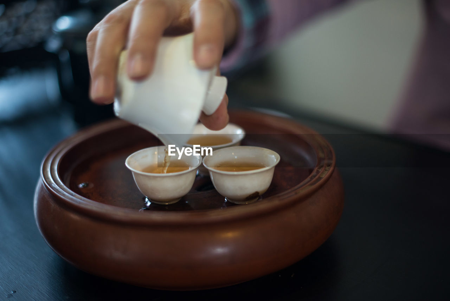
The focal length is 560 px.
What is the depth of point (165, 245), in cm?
40.1
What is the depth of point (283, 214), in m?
0.422
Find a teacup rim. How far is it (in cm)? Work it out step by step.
Position in the image: (161, 174)
Endpoints: (125, 162), (198, 167)
Size in the image = √((198 - 125)² + (167 - 162)²) = 73 px
Physical size ≈ 6.2 cm
Distance = focal length × physical size / size in the image = 560 × 6.2 / 73 = 47.6 cm
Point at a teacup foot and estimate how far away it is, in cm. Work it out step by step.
Position in the image: (243, 201)
Endpoints: (226, 201), (262, 198)
Size in the image = √((262 - 226)² + (201 - 198)²) = 36 px
Physical size ≈ 3.1 cm
Distance = focal length × physical size / size in the image = 560 × 3.1 / 36 = 48.2 cm
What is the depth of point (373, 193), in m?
0.558
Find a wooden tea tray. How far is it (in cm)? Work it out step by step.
Position in the image: (192, 223)
Endpoints: (37, 215), (343, 203)
Size in the image = √((343 - 37)² + (215 - 203)²) = 306 px
Physical size ≈ 23.4 cm
Distance = focal length × physical size / size in the image = 560 × 23.4 / 306 = 42.8 cm
